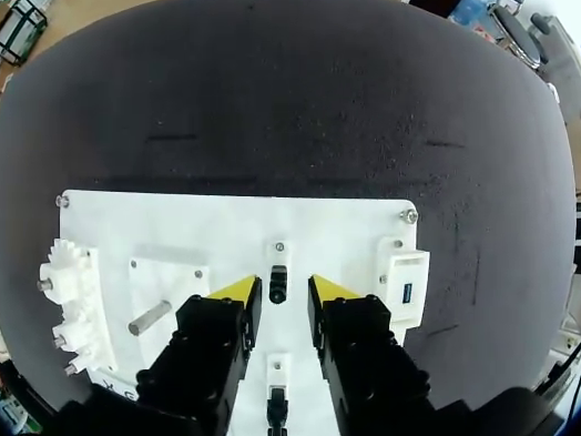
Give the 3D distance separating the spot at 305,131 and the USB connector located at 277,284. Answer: 0.100 metres
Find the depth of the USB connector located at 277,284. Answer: 0.112 metres
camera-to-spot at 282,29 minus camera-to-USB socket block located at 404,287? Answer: 0.024 metres
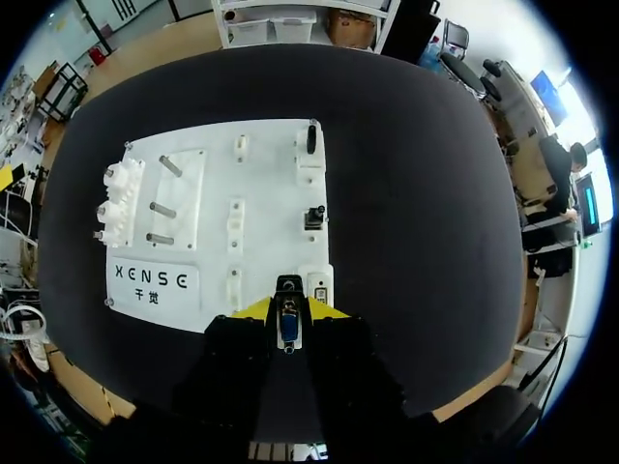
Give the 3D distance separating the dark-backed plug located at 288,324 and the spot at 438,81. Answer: 0.526 metres
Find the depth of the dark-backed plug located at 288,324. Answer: 0.096 metres
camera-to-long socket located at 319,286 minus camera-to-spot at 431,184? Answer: -0.092 metres
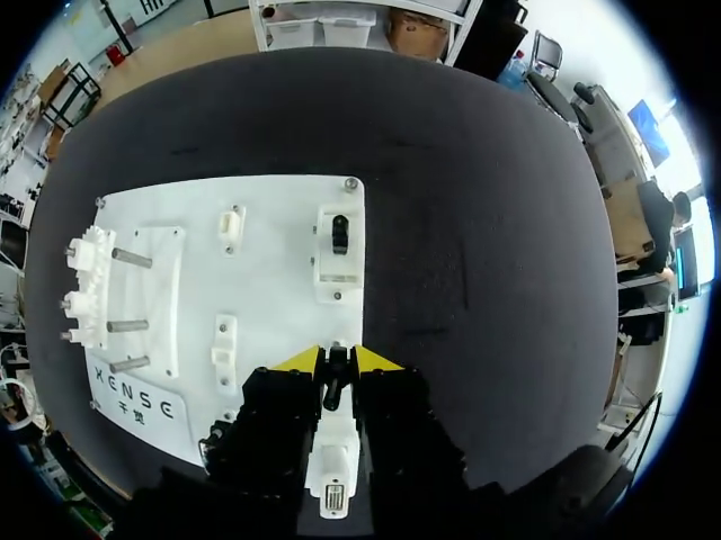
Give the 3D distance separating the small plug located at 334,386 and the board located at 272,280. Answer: 0.087 metres
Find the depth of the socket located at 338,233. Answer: 0.114 metres
